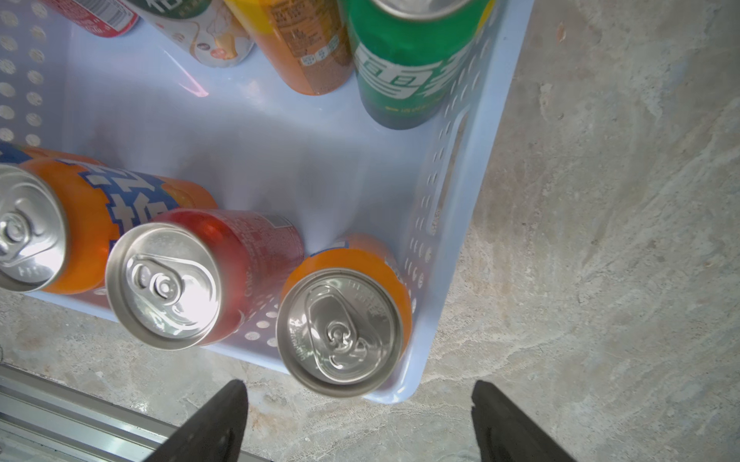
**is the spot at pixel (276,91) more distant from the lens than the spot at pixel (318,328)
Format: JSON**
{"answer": true}

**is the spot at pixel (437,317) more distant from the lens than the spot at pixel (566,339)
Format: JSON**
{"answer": false}

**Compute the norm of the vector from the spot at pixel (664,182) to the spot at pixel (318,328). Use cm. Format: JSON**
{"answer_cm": 27}

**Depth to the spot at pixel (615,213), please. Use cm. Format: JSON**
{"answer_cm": 20}

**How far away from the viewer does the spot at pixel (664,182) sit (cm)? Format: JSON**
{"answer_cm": 20}

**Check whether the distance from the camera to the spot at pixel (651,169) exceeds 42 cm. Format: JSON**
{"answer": false}

